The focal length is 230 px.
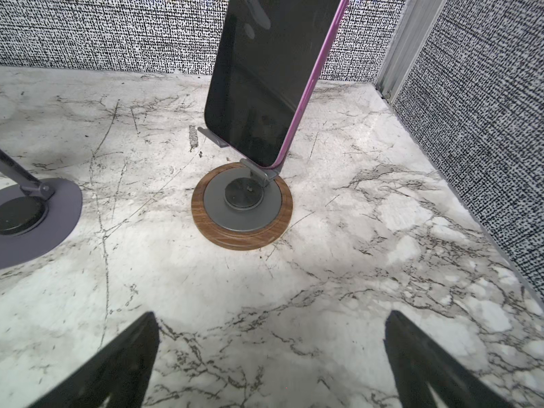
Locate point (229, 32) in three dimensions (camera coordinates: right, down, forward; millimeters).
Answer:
(-27, -100, 138)

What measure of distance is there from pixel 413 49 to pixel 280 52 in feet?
1.260

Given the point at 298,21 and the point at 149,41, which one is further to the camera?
the point at 149,41

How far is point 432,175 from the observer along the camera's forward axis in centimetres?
26.9

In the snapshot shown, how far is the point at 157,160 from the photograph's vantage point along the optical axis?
23.7cm

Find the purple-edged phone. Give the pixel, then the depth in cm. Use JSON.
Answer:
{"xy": [264, 81], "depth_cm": 13.4}

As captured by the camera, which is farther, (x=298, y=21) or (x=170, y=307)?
(x=170, y=307)

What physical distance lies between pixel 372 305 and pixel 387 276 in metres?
0.029

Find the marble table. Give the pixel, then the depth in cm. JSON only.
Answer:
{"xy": [377, 230], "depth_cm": 21.6}

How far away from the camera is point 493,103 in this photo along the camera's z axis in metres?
0.276

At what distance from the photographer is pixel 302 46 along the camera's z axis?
11.9 cm

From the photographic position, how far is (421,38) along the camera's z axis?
36.7cm

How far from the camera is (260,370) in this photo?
0.469 ft

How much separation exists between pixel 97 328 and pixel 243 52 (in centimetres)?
18.7

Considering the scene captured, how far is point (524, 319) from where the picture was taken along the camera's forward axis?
0.181 meters

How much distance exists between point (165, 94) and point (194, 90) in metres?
0.040

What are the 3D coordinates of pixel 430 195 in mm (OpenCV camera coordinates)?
(173, -9, 250)

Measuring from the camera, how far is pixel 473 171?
0.994 ft

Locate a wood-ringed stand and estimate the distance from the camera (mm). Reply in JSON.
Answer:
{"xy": [241, 211], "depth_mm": 199}

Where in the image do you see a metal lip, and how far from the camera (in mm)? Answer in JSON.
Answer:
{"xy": [268, 174], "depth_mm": 152}

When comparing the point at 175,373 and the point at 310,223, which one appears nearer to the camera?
the point at 175,373
